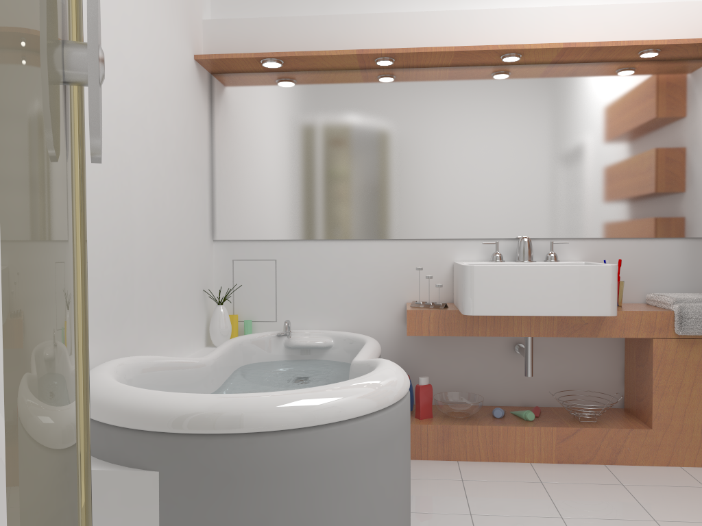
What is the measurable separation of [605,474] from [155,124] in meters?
2.45

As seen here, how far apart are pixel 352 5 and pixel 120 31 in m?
1.38

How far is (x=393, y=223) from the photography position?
318cm

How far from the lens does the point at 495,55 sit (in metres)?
2.94

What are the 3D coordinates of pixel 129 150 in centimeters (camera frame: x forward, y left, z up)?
(228, 83, 42)

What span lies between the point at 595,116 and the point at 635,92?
223 millimetres

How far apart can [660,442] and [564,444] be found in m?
0.42

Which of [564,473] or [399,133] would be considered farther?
[399,133]

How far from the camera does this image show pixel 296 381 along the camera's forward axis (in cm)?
259

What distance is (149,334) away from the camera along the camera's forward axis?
245cm

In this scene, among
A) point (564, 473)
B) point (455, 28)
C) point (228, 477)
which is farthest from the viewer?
point (455, 28)

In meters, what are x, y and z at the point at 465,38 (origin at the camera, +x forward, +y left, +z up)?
(2.99, -0.56, 1.11)

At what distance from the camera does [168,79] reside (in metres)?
2.66

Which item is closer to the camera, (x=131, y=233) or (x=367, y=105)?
(x=131, y=233)

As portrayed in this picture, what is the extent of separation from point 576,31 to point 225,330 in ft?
7.47

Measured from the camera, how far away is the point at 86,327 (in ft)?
1.32

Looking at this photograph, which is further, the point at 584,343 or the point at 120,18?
the point at 584,343

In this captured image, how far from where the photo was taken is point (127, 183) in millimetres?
2259

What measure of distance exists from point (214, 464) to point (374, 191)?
6.62 ft

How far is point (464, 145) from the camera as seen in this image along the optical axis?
313 centimetres

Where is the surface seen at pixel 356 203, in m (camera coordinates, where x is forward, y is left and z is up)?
(3.19, -0.03, 0.31)

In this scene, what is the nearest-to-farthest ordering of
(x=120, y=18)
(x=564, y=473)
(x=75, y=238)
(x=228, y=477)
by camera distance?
(x=75, y=238) < (x=228, y=477) < (x=120, y=18) < (x=564, y=473)

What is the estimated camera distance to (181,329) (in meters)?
2.80
